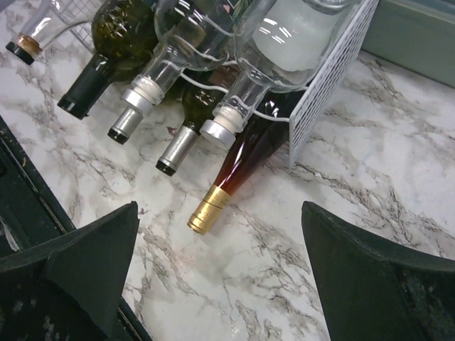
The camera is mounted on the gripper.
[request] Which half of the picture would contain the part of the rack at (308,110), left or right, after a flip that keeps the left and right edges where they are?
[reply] right
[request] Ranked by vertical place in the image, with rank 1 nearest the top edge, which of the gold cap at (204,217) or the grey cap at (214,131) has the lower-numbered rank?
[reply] the grey cap
